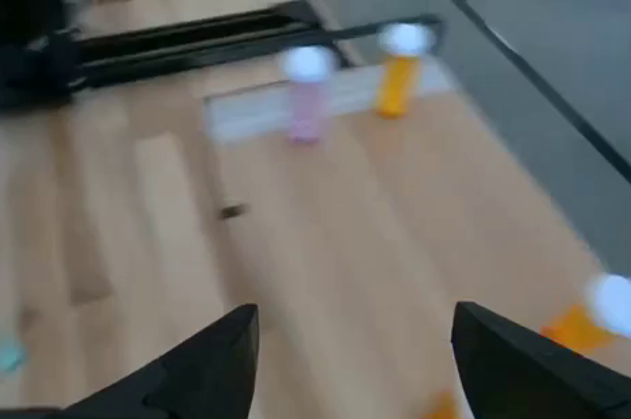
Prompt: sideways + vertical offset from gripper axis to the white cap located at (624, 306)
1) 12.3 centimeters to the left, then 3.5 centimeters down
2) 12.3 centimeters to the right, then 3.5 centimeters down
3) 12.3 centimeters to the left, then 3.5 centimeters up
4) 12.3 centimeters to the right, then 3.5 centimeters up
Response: 2

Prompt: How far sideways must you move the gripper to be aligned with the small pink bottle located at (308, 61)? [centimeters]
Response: 1.6 centimeters to the left

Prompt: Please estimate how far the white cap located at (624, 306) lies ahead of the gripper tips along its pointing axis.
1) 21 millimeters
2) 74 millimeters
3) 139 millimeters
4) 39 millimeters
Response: 2

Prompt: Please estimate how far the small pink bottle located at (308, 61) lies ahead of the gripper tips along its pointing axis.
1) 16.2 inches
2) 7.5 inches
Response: 2

